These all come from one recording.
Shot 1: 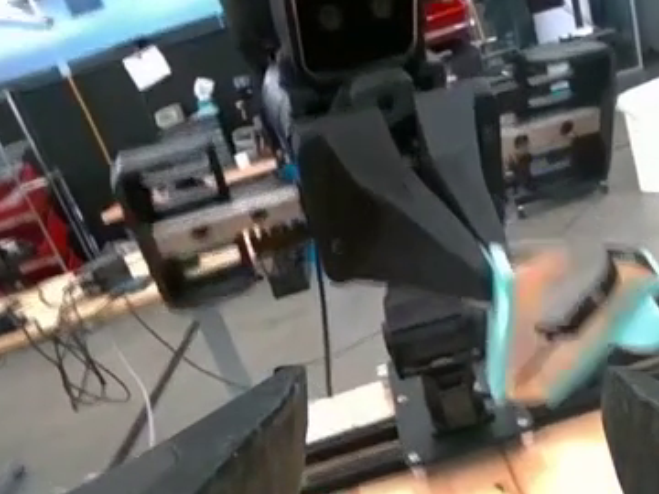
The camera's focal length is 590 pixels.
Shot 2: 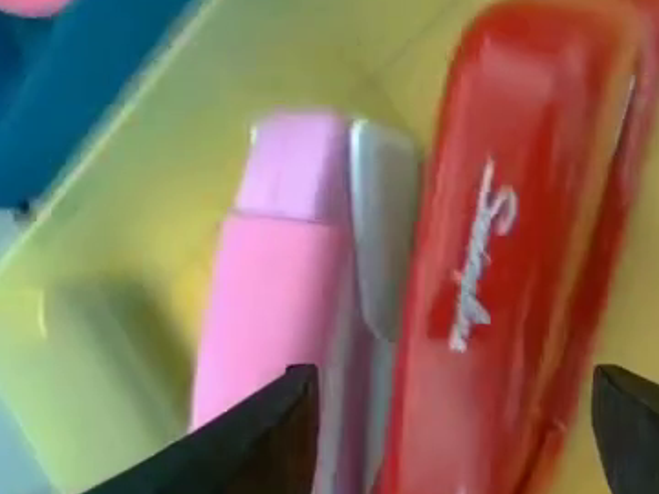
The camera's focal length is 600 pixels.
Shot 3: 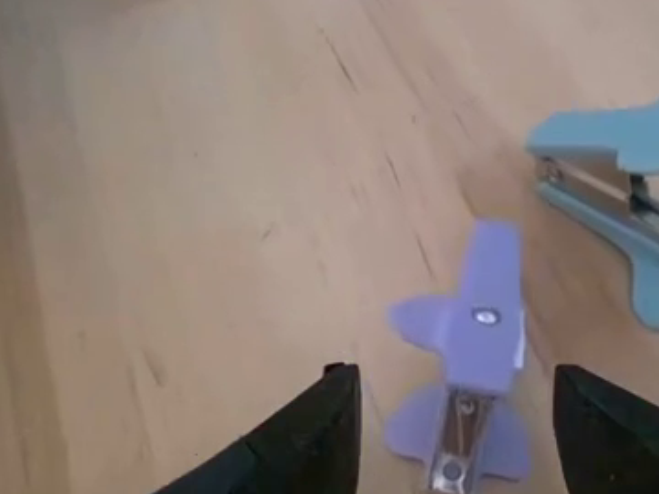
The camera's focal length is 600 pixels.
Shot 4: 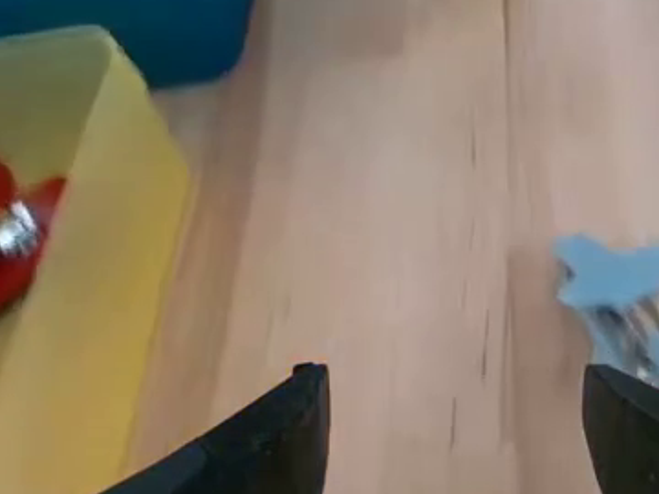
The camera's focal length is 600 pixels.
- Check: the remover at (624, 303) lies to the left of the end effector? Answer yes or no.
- no
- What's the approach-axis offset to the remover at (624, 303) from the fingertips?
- about 0.052 m
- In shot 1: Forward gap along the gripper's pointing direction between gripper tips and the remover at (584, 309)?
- about 0.046 m
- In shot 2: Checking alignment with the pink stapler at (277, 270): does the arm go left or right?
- left
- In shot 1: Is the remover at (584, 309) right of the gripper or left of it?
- right
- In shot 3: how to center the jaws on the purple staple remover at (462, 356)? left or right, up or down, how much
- left by 0.001 m, up by 0.014 m
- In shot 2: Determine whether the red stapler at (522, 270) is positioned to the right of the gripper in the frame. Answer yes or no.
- yes
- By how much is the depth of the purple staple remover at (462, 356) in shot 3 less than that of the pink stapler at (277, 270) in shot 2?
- 0.044 m
